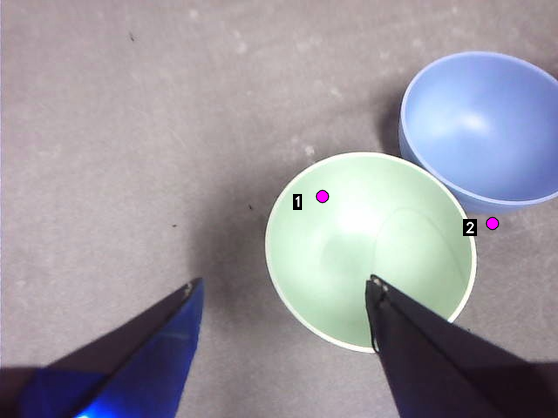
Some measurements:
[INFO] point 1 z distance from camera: 34.0cm
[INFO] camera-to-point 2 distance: 36.8cm
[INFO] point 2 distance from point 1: 16.4cm
